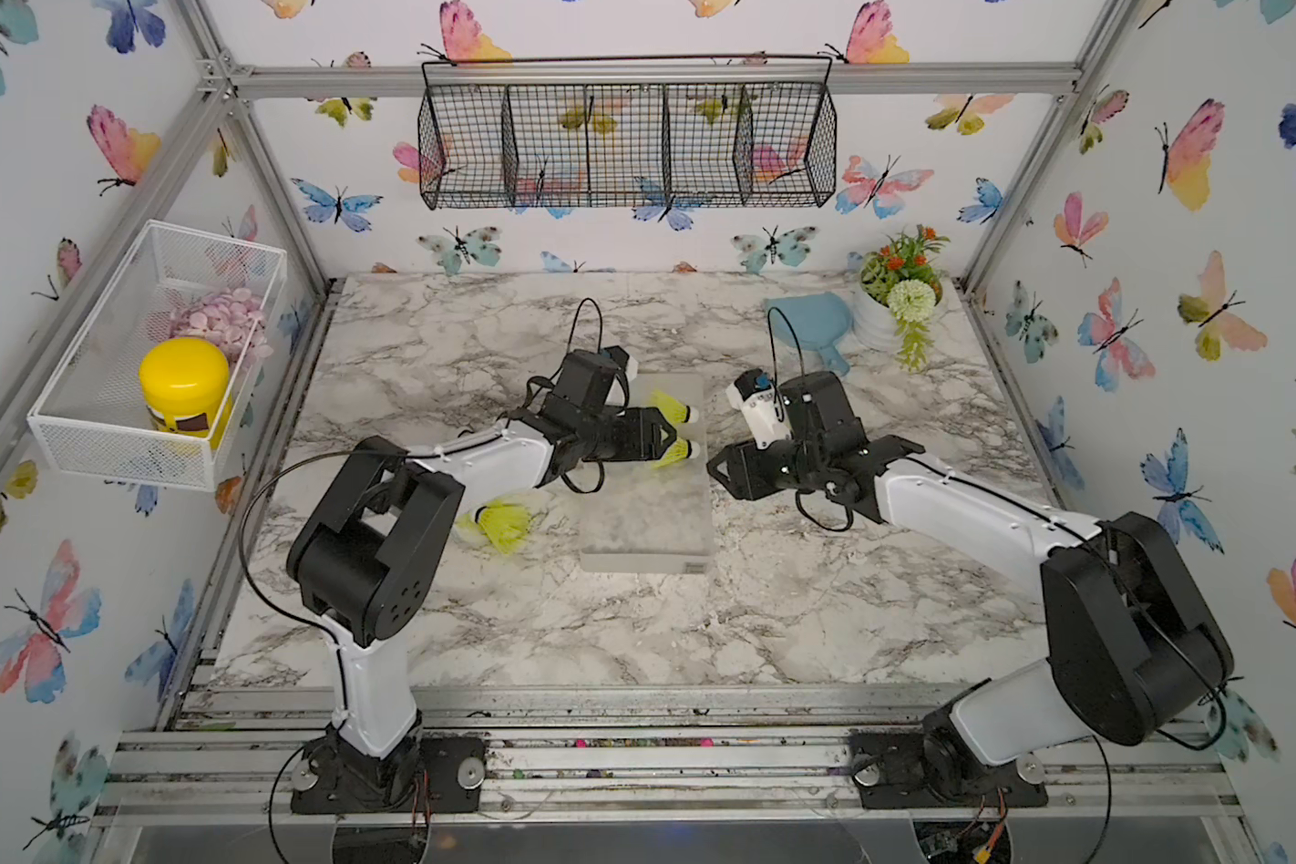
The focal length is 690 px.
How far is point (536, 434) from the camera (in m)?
0.697
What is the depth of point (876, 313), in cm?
106.3
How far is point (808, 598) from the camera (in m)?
0.886
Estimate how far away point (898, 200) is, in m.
1.139
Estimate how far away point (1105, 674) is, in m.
0.443
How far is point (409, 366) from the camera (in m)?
1.124
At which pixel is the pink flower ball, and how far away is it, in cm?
(234, 320), 70.5 cm
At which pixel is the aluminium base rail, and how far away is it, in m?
(572, 752), 0.781 m
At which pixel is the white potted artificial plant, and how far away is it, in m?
(901, 284), 1.015 m
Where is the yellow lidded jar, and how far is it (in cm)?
(185, 382), 64.1 cm
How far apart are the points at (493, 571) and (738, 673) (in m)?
0.332
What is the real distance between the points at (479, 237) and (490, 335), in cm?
17.9
